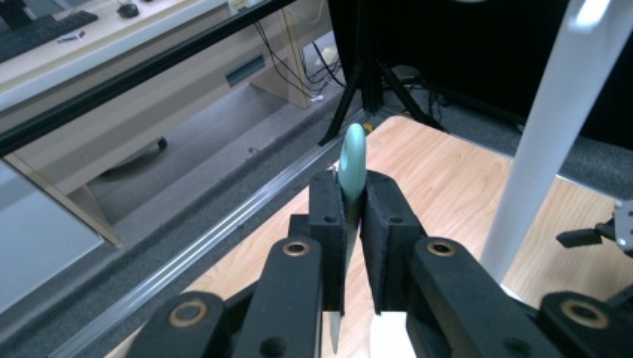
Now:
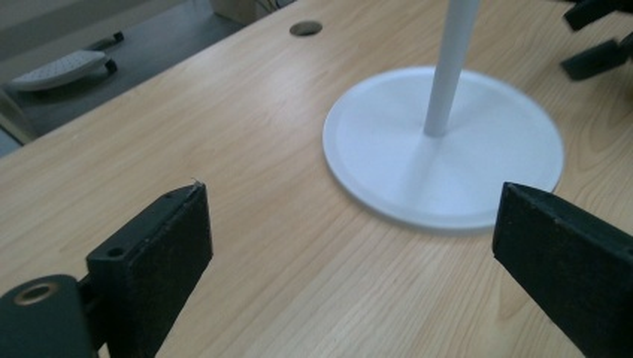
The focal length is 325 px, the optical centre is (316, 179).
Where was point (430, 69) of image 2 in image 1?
hidden
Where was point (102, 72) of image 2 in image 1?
[155, 149]
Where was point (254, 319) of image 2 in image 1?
out of view
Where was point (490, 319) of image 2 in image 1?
out of view
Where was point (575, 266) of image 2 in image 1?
on the gripper
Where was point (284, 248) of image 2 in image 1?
out of view
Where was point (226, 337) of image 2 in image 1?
out of view
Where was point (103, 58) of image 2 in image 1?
[156, 139]
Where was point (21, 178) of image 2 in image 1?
out of view
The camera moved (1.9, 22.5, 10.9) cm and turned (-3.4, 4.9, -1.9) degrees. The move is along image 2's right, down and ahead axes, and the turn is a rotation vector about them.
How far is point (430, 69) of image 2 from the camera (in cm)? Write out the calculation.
Same point in image 1: hidden, so can't triangulate
Depth ≈ 36.0 cm
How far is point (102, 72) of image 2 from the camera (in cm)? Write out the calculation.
Same point in image 1: (155, 149)
Lens distortion: small
With the camera's turn undone = (155, 149) rotated by (3.4, -4.9, 1.9) degrees = (119, 121)
Shift in y = 121 - 72 = 49 px
Pixels from centre = 121 - 179 = -58 px
Depth = (focal length · move down - pixels from centre · move ahead) / shift = (325 · 22.5 - (-58) · 10.9) / 49 = (7312.5 - (-632.2)) / 49 = 7944.7 / 49 = 162.1 cm
